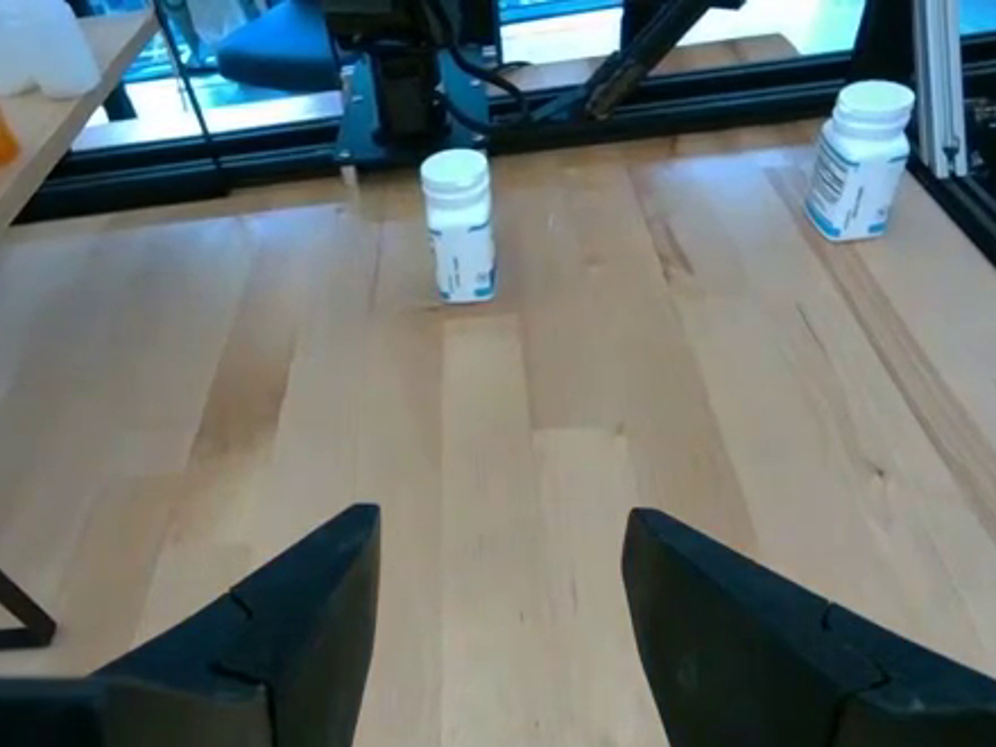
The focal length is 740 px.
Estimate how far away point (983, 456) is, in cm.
33.8
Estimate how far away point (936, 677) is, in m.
0.057
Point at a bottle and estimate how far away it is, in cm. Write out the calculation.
Pixel: (865, 148)
Opposite edges: (844, 240), (876, 83)
Size in the image = √((876 - 844)² + (240 - 83)²) = 160 px
Actual size ≈ 9.1 cm
Distance from the camera = focal length · actual size / size in the image = 740 · 9.1 / 160 = 42.1 cm
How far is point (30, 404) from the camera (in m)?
0.457
